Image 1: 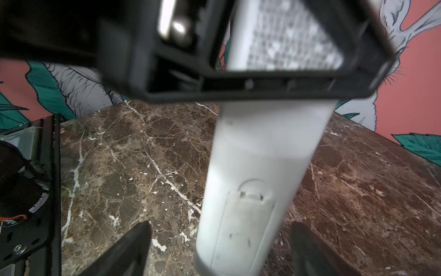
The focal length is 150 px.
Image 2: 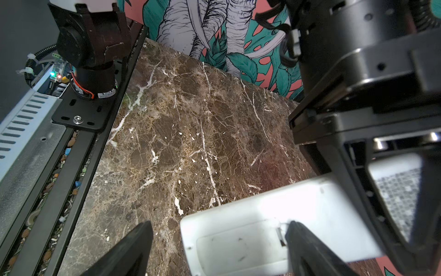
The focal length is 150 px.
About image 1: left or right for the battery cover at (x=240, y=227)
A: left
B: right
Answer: B
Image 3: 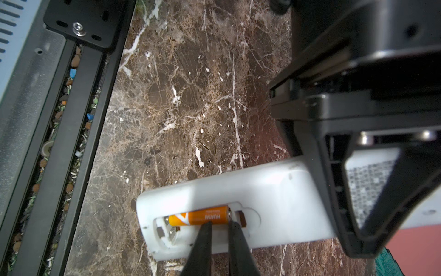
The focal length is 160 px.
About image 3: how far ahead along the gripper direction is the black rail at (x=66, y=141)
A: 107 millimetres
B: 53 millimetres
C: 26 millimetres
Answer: A
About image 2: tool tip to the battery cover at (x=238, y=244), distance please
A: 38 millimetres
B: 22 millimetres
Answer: B
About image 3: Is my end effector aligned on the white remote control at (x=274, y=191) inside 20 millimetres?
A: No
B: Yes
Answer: A
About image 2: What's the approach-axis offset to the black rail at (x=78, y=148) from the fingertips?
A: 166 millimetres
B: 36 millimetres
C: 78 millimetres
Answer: A
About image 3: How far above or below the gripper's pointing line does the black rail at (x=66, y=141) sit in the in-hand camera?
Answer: Up by 5 millimetres
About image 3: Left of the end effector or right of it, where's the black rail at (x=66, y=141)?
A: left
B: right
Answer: A
